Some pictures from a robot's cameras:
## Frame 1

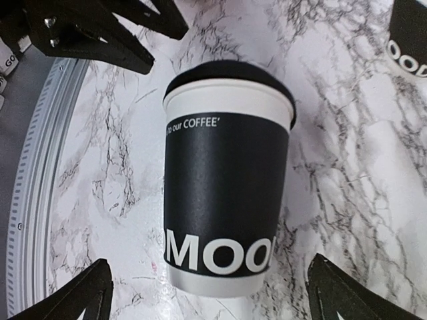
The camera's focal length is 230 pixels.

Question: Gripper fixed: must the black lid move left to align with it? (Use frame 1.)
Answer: Yes.

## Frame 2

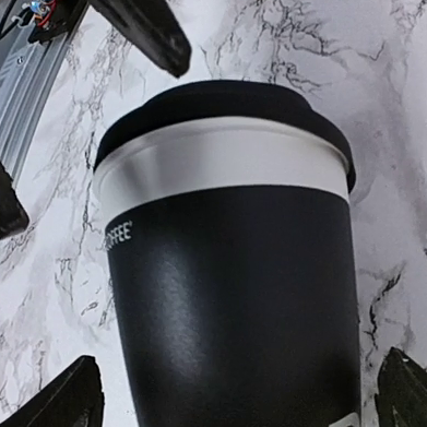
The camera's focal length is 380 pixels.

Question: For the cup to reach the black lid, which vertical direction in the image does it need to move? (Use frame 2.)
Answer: up

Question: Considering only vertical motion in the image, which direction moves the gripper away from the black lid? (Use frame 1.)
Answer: down

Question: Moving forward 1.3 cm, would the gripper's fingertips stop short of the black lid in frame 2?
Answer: Yes.

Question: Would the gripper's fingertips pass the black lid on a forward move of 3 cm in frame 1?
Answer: No.

